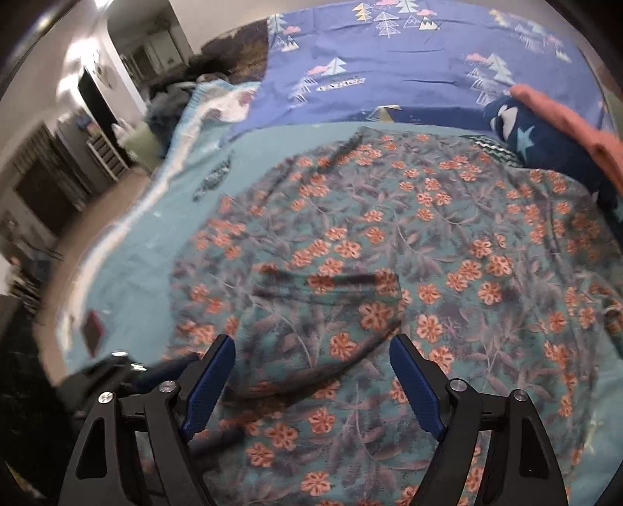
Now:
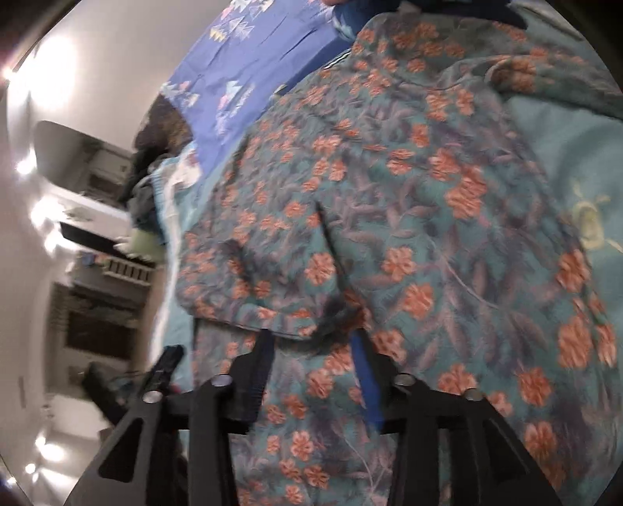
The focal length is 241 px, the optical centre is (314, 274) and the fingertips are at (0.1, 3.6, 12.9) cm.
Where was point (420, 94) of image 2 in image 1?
[565, 279]
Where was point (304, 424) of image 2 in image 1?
out of view
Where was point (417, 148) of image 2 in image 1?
[549, 329]
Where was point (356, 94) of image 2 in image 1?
[515, 217]
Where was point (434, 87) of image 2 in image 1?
[573, 280]
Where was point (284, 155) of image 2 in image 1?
[419, 207]
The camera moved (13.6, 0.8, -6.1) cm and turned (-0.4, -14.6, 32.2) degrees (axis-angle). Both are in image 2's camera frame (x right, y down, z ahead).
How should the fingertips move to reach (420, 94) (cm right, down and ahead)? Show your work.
In image 1: (565, 279)
Lens distortion: too large to triangulate
Depth ≈ 12.8 cm
Right of the camera ≈ 7.8 cm
Down from the camera ≈ -13.3 cm
From the fingertips = (right, down, depth) − fingertips = (7.8, -13.3, 12.8) − (0.1, 3.6, 12.9) = (7.7, -16.9, -0.1) cm
Between the fingers? no
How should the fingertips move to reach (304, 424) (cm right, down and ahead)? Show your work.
In image 1: out of view, so can't triangulate
Depth ≈ 12.3 cm
Right of the camera ≈ -0.6 cm
Down from the camera ≈ 8.9 cm
From the fingertips = (right, down, depth) − fingertips = (-0.6, 8.9, 12.3) − (0.1, 3.6, 12.9) = (-0.7, 5.3, -0.6) cm
Between the fingers? no
